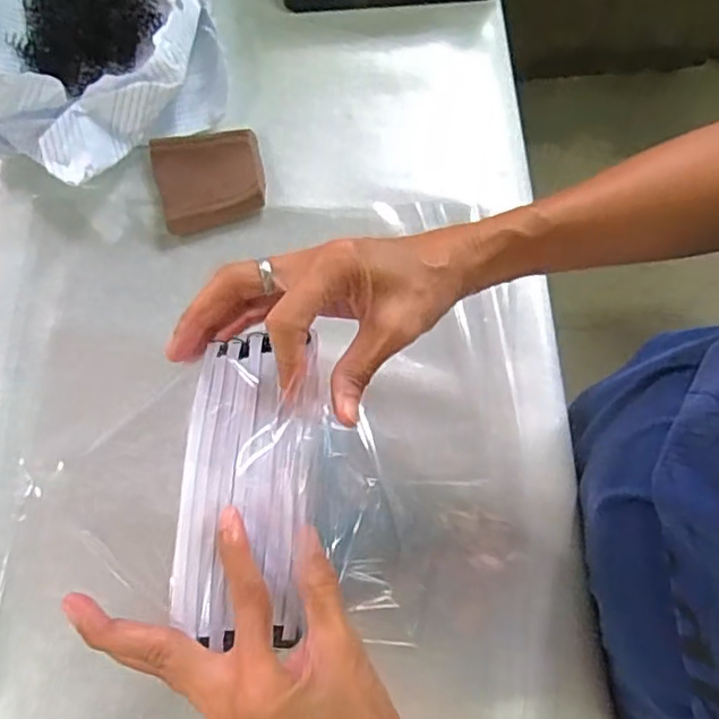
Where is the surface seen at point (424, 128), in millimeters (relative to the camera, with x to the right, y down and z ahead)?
(56, -205, 622)

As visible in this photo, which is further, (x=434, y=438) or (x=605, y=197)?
(x=434, y=438)

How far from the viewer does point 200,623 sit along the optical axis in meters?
0.30

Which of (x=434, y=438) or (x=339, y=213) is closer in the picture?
(x=434, y=438)

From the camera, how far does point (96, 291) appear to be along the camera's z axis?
56.8 cm

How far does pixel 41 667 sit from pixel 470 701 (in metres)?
0.32

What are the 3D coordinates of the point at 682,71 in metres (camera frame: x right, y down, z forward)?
(0.792, -0.701, 1.731)

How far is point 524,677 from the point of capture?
0.48 m

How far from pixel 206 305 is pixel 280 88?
0.36 metres

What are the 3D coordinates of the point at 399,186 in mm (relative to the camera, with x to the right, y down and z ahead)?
(33, -151, 608)

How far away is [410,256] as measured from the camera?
34.5 centimetres

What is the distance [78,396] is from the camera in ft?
1.77

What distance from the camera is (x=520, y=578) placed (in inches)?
19.48

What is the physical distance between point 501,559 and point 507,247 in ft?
0.84

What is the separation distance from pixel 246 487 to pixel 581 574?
300mm

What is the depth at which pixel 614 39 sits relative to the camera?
5.478 ft

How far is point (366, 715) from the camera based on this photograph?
278 millimetres

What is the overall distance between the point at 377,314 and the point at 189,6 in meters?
0.41

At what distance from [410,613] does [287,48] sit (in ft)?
1.67

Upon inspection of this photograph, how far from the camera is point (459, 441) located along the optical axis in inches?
21.12

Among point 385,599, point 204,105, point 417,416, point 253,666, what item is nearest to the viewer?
point 253,666

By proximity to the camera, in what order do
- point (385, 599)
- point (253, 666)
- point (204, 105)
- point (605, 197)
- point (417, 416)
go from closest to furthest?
point (253, 666) → point (605, 197) → point (385, 599) → point (417, 416) → point (204, 105)

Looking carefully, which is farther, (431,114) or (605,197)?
(431,114)
